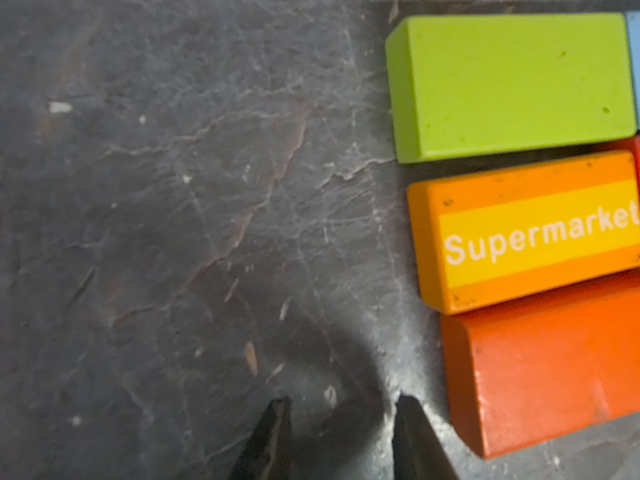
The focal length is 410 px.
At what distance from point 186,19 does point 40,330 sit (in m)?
0.071

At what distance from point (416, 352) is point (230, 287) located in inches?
1.96

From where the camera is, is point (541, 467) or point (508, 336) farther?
point (541, 467)

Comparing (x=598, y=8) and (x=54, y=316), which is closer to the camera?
(x=54, y=316)

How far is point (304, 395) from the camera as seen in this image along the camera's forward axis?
103 mm

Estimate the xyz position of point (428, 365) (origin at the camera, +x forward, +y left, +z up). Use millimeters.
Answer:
(109, -28, -30)

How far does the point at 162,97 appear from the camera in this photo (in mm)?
91

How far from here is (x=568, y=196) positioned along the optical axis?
0.323ft

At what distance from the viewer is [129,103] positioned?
90mm

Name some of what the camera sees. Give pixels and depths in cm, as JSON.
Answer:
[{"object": "orange bar", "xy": [566, 362], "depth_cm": 10.0}]

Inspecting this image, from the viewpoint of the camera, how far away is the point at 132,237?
3.65 inches

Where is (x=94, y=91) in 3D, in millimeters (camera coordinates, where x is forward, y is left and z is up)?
(89, 49, 30)

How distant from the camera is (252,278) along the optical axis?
9.9cm

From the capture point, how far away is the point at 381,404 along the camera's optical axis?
10.7cm

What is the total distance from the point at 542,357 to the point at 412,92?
0.066 m

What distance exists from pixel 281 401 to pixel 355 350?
0.83 inches

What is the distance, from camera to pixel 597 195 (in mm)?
100
